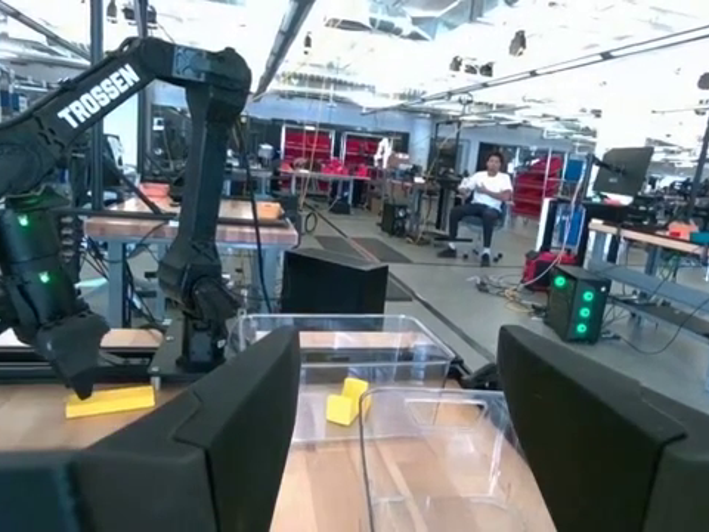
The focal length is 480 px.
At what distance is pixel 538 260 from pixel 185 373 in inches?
159.87

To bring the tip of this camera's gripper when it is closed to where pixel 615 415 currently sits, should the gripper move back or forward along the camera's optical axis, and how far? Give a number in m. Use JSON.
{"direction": "back", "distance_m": 0.043}

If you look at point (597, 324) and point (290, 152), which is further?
point (290, 152)

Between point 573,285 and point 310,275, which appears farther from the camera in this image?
point 573,285

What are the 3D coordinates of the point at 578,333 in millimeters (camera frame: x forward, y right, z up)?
(3256, 1544, -463)

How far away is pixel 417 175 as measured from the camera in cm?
538.9

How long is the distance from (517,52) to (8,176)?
17.586ft

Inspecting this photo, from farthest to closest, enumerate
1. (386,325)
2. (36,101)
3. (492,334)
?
(492,334)
(386,325)
(36,101)

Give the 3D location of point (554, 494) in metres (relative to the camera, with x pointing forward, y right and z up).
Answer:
(0.083, 0.035, -0.040)

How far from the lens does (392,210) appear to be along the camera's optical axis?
5.507 m

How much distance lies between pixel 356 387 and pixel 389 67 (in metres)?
5.107

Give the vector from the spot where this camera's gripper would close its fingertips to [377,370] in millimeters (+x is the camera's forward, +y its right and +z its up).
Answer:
(478, 16, -110)

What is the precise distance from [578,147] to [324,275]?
13.305 feet

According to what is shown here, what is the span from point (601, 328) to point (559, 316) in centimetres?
35.7

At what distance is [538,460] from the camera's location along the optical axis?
8.8 centimetres

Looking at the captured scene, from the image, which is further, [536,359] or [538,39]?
[538,39]

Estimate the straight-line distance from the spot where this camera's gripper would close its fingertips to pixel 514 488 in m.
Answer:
0.440

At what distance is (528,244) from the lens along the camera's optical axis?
5.481m

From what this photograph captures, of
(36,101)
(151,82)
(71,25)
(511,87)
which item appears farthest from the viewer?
(511,87)

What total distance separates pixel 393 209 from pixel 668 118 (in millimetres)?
2902

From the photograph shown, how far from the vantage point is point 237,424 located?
6.3cm

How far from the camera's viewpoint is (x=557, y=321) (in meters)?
3.378

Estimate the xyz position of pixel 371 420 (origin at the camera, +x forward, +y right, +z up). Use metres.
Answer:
(0.547, 0.020, -0.176)

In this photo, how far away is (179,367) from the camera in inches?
24.11

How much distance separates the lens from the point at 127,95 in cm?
50.7

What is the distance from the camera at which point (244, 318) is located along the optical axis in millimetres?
600

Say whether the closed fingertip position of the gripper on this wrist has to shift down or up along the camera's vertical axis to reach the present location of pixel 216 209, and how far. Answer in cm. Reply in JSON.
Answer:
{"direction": "up", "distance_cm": 9.0}
